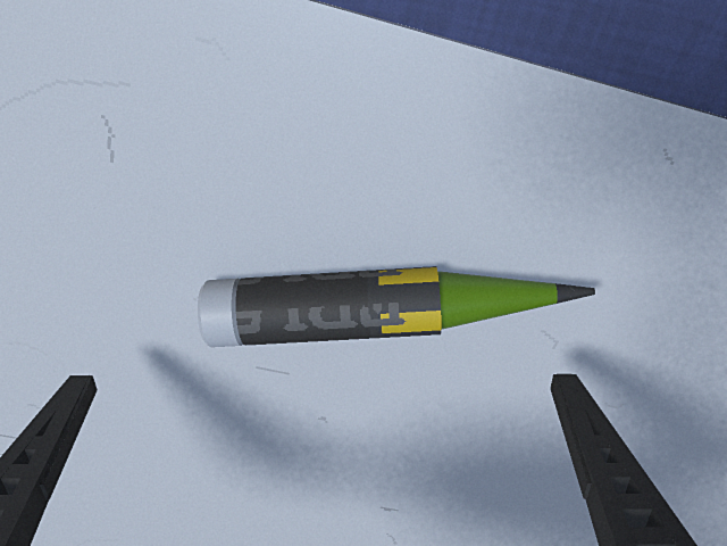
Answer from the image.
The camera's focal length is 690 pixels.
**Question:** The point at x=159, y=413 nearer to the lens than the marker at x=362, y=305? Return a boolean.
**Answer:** false

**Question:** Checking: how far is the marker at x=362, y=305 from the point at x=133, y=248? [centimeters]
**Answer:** 5.7 cm

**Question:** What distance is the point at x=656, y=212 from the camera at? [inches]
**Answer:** 6.2 in

